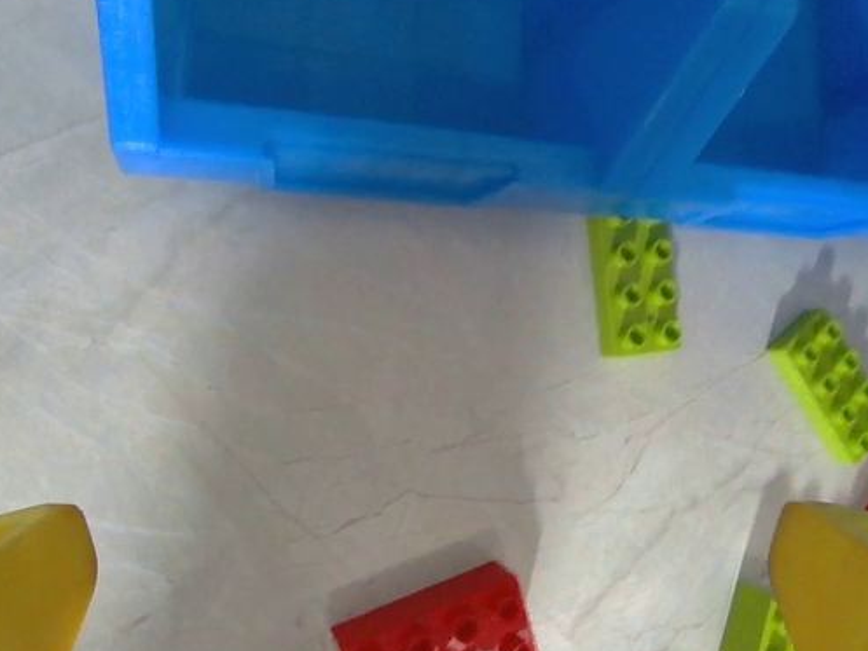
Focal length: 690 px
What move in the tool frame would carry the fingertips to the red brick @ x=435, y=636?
Right: 0.3 cm, then down: 12.8 cm, then forward: 8.1 cm
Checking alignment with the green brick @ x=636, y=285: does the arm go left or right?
Right
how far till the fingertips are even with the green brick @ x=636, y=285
17.4 cm
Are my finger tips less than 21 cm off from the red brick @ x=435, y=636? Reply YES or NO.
YES
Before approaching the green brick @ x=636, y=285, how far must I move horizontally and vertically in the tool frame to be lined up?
Right: 8.3 cm, then down: 4.7 cm
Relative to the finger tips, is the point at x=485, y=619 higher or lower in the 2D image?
Lower
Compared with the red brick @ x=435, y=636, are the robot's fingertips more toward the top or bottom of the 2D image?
Top
